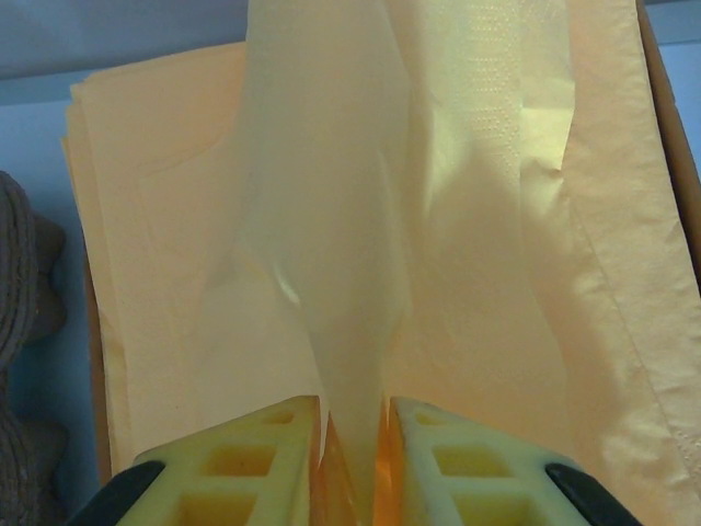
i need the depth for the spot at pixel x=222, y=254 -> Approx. 15.7 centimetres.
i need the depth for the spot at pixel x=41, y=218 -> Approx. 22.4 centimetres.
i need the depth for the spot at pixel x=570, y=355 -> Approx. 13.0 centimetres.
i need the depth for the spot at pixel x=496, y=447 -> Approx. 7.0 centimetres.
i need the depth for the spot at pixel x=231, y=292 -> Approx. 15.6 centimetres.
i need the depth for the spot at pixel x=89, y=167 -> Approx. 16.7 centimetres.
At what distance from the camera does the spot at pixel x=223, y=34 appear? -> Approx. 23.5 centimetres.
